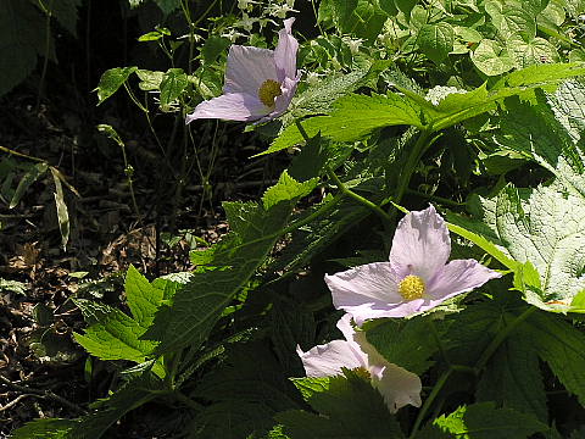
the white flower at 366,361 depth value (m): 0.592
direct distance the pale pink flower at 408,273–the drooping petal at 229,109 (m): 0.125
the point at 417,301 range from camera (m): 0.554
the green stem at 344,187 depth from viewpoint (m): 0.646
the pale pink flower at 408,273 camera distance (m): 0.573
the drooping petal at 229,109 range from camera (m): 0.636
